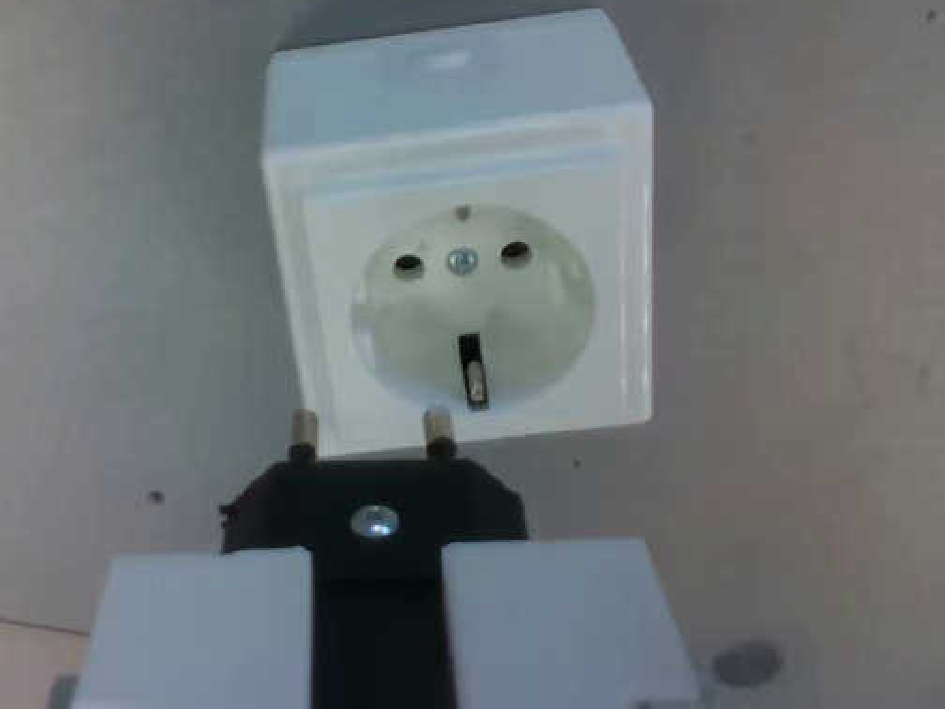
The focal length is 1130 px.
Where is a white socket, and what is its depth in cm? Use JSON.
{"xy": [460, 173], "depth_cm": 17.6}
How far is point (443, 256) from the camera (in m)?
0.200
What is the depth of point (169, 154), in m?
0.227
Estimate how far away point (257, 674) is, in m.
0.097
